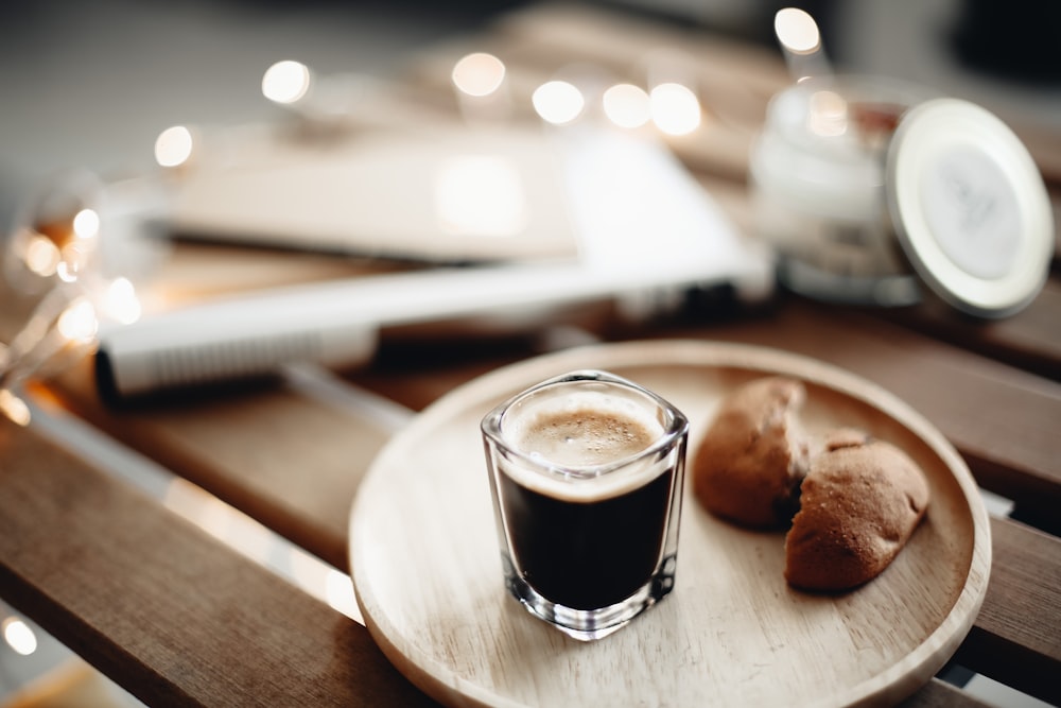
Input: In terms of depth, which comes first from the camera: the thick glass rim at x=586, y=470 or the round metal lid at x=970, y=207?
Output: the thick glass rim
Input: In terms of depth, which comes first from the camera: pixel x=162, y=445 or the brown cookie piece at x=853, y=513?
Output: the brown cookie piece at x=853, y=513
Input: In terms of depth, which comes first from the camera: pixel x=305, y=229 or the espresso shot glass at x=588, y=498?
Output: the espresso shot glass at x=588, y=498
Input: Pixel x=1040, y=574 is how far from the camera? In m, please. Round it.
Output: roughly 0.37 m
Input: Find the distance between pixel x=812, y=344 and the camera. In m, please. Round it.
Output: roughly 0.46 m
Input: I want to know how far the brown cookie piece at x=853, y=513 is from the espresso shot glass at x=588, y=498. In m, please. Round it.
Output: roughly 0.07 m
